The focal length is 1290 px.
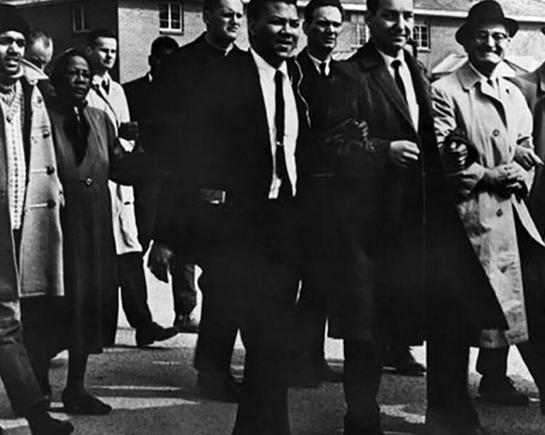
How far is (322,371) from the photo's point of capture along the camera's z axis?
18.9ft

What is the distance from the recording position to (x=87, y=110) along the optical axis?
17.4 ft

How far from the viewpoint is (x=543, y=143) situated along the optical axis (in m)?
5.89

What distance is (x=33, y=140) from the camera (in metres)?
4.98

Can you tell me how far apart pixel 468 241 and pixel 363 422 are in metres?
0.89

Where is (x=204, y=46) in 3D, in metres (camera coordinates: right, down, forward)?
(-0.27, -0.67, 5.06)

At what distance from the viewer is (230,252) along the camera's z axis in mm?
4882

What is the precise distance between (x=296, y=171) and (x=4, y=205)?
112 centimetres

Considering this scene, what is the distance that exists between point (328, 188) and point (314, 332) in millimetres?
708

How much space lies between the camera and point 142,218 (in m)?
5.30

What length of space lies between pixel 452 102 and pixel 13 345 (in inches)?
83.1

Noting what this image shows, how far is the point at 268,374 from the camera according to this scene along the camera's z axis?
16.0 feet

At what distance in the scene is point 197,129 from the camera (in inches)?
192

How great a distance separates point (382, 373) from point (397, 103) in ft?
3.97

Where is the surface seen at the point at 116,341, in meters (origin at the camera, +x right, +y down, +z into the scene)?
(-0.70, 0.56, 5.80)

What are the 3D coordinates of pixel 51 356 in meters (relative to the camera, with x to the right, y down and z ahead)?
(-0.89, 0.56, 5.18)

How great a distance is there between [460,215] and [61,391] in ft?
5.95

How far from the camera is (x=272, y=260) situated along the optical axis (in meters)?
4.90
